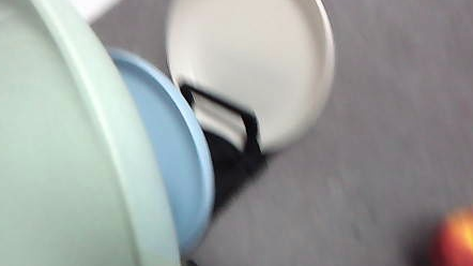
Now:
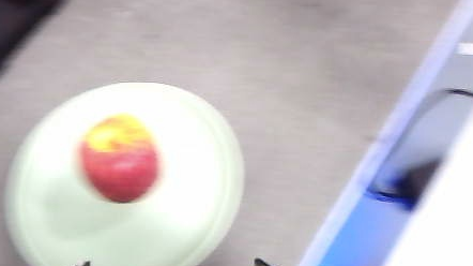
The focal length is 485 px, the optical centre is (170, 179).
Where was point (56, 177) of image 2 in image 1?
out of view
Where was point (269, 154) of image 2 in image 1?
out of view
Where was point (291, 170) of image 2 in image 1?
out of view
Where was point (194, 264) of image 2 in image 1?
out of view
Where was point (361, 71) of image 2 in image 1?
out of view
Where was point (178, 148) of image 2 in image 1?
out of view
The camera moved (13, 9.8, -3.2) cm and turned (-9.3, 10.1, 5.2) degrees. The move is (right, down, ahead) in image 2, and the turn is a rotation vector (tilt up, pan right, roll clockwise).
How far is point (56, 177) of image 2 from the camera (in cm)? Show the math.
Match in image 1: out of view, so can't triangulate
Depth ≈ 46.1 cm
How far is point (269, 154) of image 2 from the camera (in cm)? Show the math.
Match in image 1: out of view, so can't triangulate
Depth ≈ 44.3 cm
